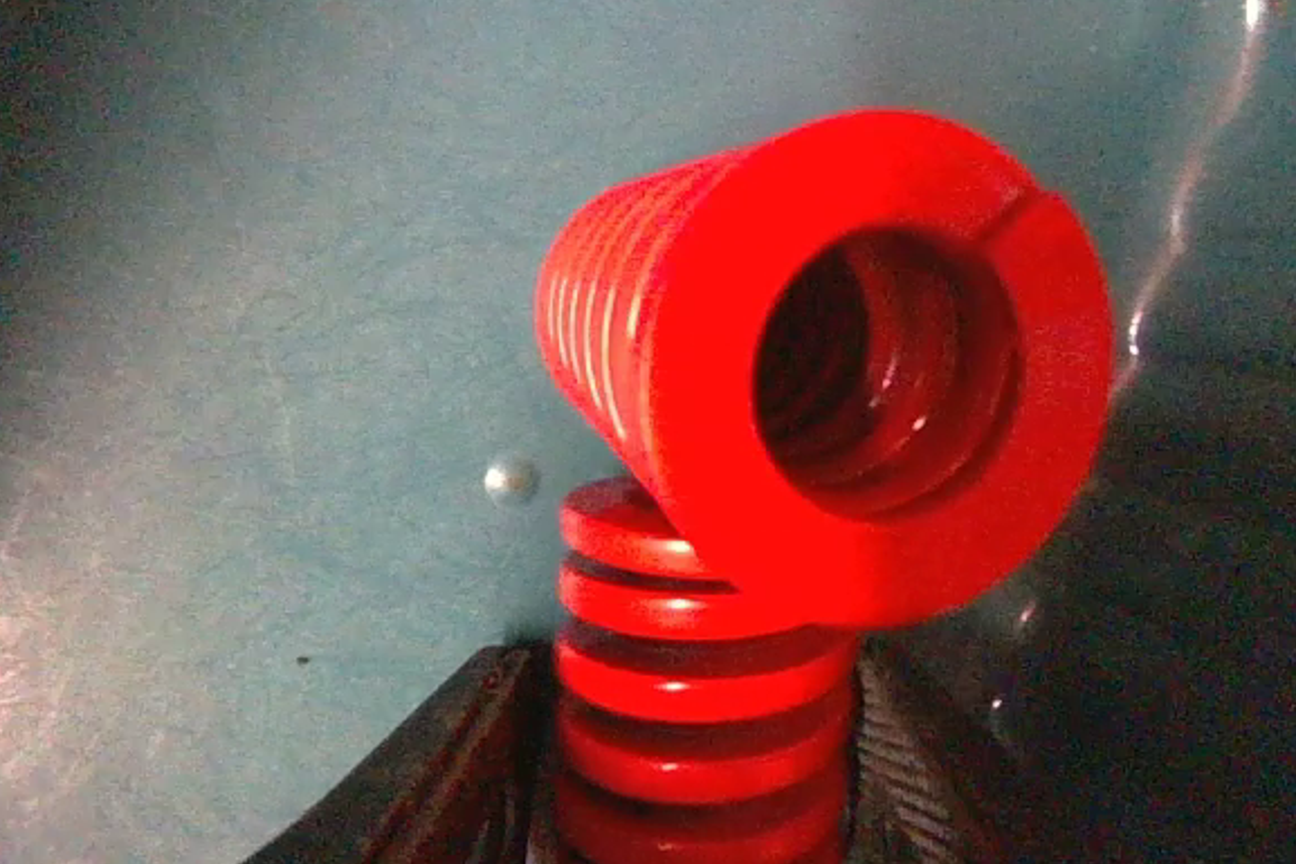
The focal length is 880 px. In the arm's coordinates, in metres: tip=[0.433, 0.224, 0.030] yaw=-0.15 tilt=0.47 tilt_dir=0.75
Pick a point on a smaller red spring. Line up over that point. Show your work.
Smaller red spring: at (706, 708)
Where the gripper would land: (694, 684)
Error right in the picture ≈ -0.005 m
Error up in the picture ≈ 0.008 m (as if seen from straight overhead; perspective puts the point's pixel below the landing spot)
Picture right, in the arm's axes = (cos(yaw), sin(yaw)) = (cos(-0.15), sin(-0.15)) = (0.989, -0.149)
Picture up, in the arm's axes = (-sin(yaw), cos(yaw)) = (0.149, 0.989)
Move = error right × picture right + error up × picture up = -0.005 × (0.989, -0.149) + 0.008 × (0.149, 0.989) = (-0.004, 0.009) m
New position = tip + move = (0.433, 0.224) + (-0.004, 0.009) = (0.429, 0.233) m
Length of the move = √((-0.004)² + 0.009²) = 0.010 m
Lined up already (within 0.02 m)? 0.010 < 0.02, so yes
